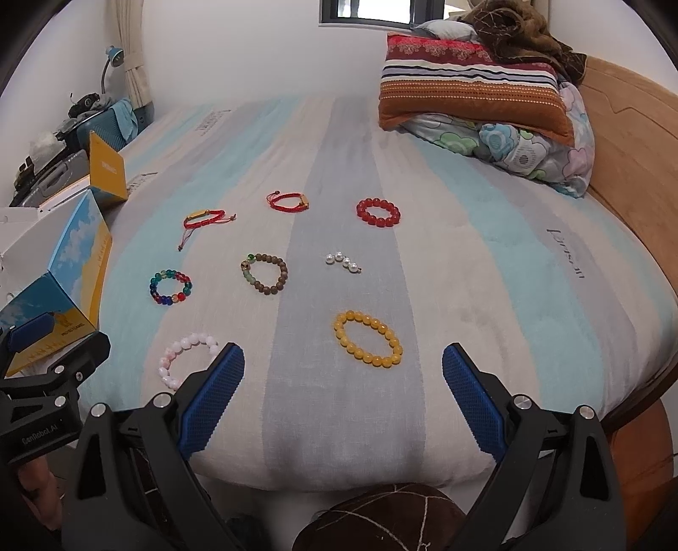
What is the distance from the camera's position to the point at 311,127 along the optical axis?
80.0 centimetres

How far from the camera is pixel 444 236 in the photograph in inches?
16.14

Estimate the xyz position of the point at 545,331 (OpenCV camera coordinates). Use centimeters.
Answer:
(26.9, 7.5, 26.9)

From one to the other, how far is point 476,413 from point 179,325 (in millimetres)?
343

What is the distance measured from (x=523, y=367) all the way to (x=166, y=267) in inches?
20.99

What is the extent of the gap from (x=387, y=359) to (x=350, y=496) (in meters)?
0.155

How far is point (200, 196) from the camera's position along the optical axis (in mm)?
510

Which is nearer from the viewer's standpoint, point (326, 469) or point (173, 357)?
point (326, 469)

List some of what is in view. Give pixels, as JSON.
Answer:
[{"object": "yellow bead bracelet", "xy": [368, 338]}]

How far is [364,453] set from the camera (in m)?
0.201

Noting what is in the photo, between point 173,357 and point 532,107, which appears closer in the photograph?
point 173,357

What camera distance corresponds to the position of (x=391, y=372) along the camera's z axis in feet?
0.848

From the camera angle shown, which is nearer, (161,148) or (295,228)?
(295,228)

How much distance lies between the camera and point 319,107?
0.941 metres

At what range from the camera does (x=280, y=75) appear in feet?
3.010

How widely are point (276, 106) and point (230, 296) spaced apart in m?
1.052

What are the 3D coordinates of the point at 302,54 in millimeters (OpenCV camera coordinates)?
(-195, -995, 846)

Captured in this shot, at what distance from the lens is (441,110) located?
2.158ft
